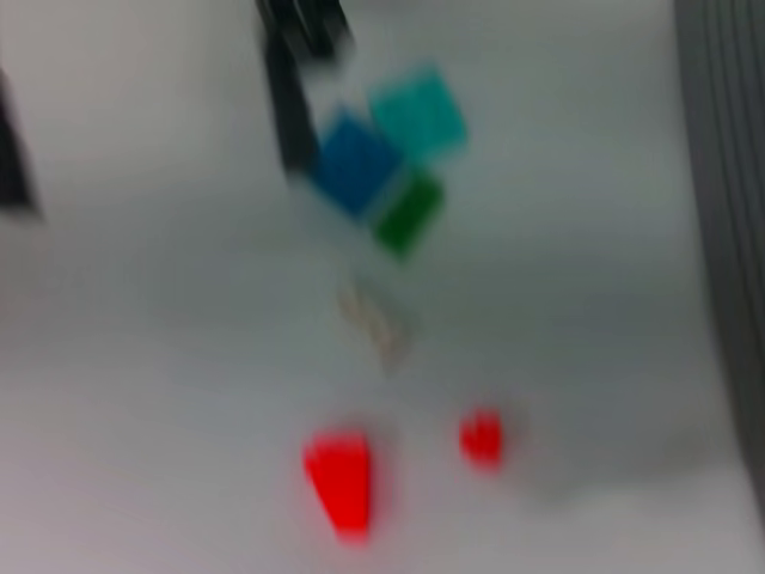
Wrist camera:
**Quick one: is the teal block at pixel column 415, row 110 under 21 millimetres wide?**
no

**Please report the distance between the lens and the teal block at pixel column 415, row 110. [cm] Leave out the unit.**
31.0

